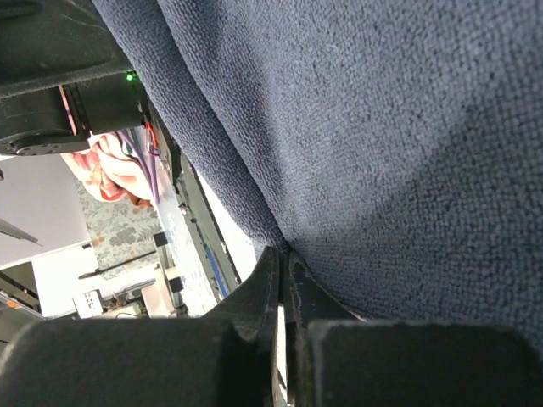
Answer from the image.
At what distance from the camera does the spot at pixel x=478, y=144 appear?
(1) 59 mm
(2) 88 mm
(1)
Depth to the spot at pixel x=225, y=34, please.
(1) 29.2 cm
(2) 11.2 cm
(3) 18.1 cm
(2)
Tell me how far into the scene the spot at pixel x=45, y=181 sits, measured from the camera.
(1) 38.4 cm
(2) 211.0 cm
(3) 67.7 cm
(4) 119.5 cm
(2)
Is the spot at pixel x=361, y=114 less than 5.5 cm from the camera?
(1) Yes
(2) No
(2)
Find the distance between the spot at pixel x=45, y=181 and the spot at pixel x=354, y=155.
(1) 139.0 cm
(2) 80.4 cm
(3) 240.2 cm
(3)
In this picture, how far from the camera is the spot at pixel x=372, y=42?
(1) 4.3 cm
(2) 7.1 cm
(2)
